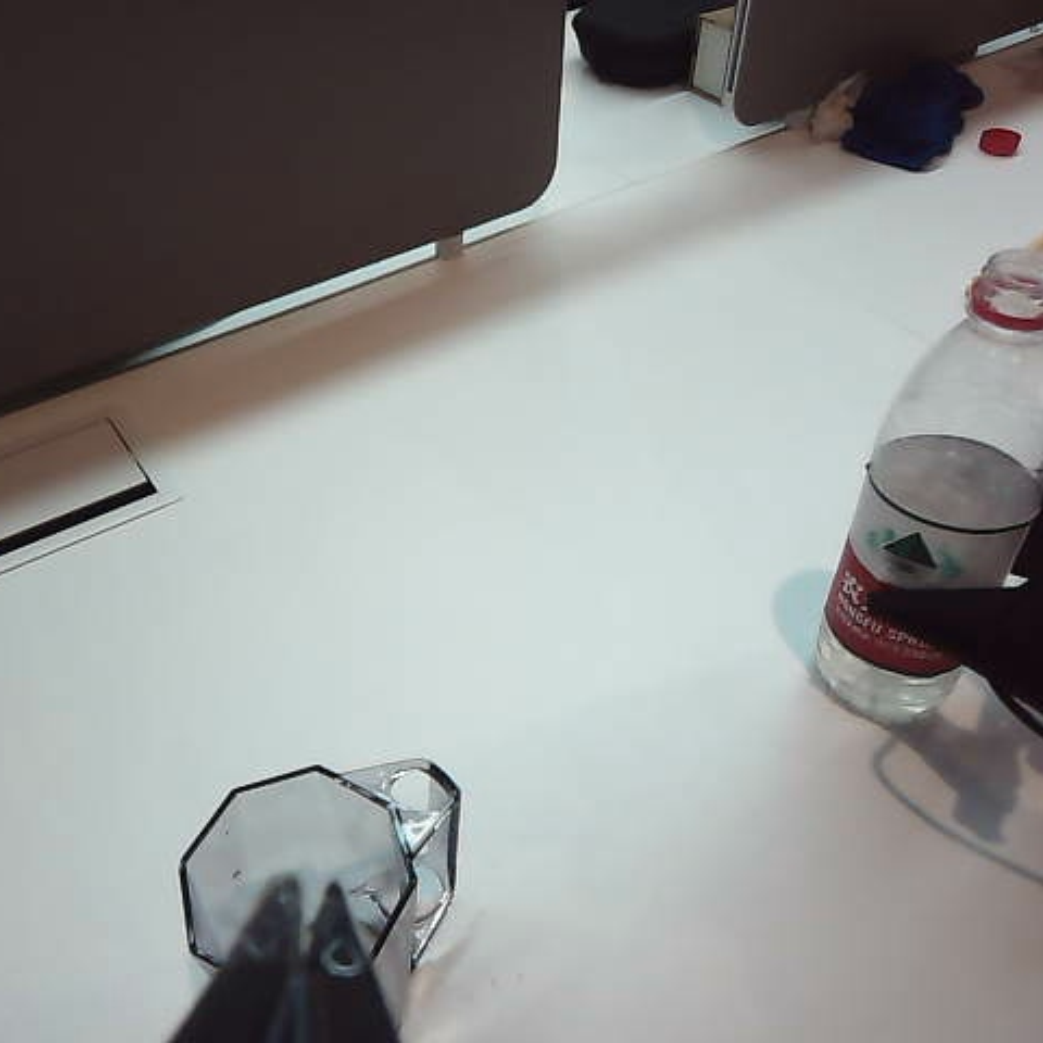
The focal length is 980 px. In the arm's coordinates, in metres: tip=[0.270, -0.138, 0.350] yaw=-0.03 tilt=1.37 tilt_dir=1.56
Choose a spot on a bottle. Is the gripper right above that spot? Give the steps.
Bottle: pixel (968, 444)
Spot straight below the gripper: below the image
Error right in the image ~ 0.204 m
Error up in the image ~ 0.257 m
Image right, in the arm's axes = (cos(yaw), sin(yaw)) = (cos(-0.03), sin(-0.03)) = (1.000, -0.030)
Image up, in the arm's axes = (-sin(yaw), cos(yaw)) = (0.030, 1.000)
Move = error right * image right + error up * image up = 0.204 * (1.000, -0.030) + 0.257 * (0.030, 1.000) = (0.212, 0.251) m
New position = tip + move = (0.270, -0.138) + (0.212, 0.251) = (0.482, 0.113) m
Distance to move = sqrt(0.212**2 + 0.251**2) = 0.329 m
Lined up (within 0.02 m)? 0.329 >= 0.02, so no
